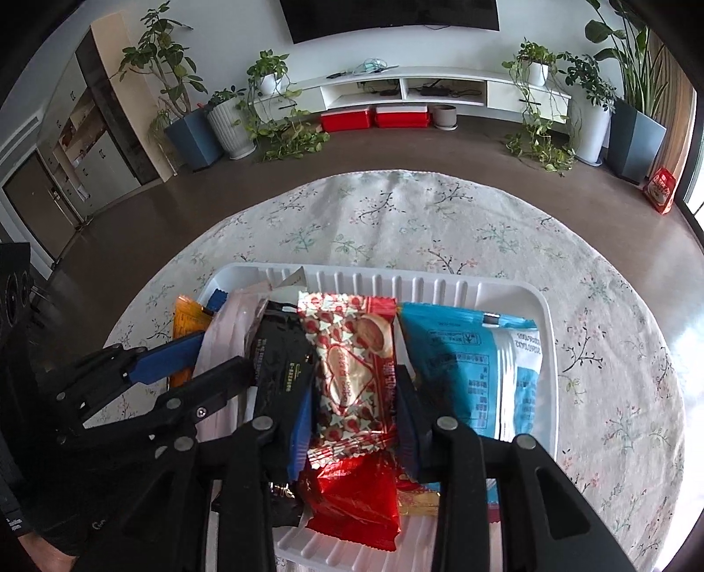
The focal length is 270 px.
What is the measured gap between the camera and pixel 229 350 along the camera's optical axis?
142mm

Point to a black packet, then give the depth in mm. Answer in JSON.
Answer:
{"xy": [281, 352], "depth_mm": 149}

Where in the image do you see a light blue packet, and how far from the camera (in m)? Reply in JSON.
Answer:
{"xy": [475, 352], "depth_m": 0.094}

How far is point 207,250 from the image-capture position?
307 millimetres

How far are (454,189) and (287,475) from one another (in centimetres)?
31.3

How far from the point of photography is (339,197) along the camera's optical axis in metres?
0.304

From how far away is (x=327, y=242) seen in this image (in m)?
0.261

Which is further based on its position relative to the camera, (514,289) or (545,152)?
(545,152)

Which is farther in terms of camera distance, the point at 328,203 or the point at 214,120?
the point at 214,120

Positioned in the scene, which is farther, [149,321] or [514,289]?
[149,321]

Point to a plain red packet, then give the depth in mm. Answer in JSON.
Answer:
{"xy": [352, 497], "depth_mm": 89}

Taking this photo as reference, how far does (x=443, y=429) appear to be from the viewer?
0.071 metres

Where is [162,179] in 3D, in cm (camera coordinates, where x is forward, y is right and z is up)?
(196.6, -189.8, 124.9)

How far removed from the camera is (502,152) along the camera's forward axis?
1193 mm

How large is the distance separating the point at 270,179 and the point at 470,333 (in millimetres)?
1569

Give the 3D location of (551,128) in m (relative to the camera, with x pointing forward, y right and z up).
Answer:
(1.018, 1.187, 1.063)

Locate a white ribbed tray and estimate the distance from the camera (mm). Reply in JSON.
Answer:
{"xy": [440, 281], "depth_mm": 170}

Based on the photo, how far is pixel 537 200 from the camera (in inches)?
36.89

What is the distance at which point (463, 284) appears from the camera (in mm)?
166

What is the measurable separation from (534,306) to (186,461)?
191 mm

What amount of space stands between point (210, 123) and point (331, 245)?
199.8 cm
